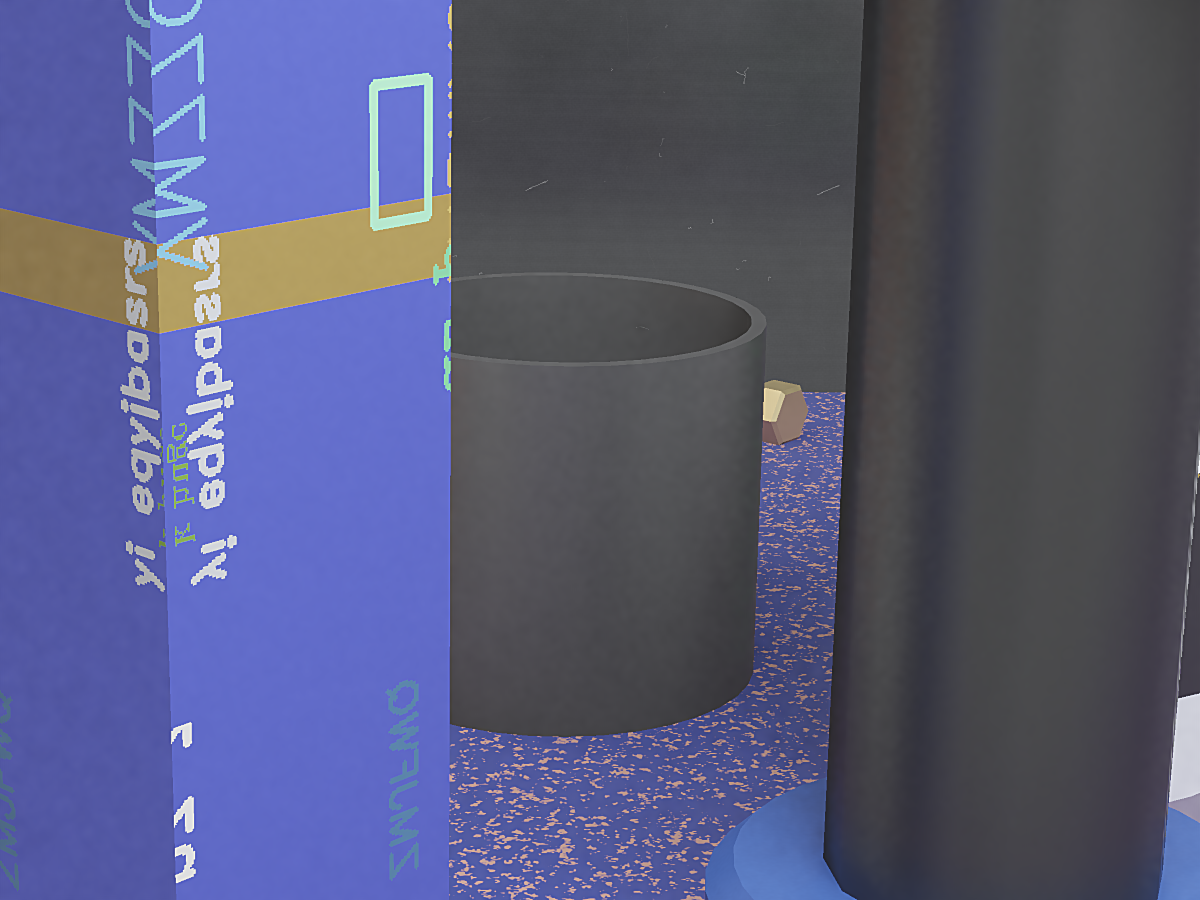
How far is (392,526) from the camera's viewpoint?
278 mm

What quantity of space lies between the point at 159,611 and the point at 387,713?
0.119 feet

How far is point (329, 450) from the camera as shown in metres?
0.27

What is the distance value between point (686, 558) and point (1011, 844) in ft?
0.55

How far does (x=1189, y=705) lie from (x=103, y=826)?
0.741ft

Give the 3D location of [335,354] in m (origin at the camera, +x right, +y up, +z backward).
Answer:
(-0.028, 0.010, -0.266)

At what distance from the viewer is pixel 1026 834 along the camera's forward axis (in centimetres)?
33.9

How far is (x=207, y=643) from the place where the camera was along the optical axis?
260 mm

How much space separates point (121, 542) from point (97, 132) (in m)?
0.04

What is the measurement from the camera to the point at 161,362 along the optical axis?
0.815 ft

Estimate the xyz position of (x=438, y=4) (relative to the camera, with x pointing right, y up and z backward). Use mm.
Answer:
(-17, 47, -267)

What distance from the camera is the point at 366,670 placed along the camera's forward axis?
27.9cm

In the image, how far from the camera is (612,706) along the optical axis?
1.641 feet

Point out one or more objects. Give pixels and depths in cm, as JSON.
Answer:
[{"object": "mug", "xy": [601, 501], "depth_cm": 48.7}]

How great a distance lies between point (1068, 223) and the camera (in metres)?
0.32

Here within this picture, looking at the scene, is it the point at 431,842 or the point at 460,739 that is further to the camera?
the point at 460,739

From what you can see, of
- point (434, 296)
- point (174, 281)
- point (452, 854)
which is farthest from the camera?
point (452, 854)

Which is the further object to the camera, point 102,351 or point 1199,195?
point 1199,195
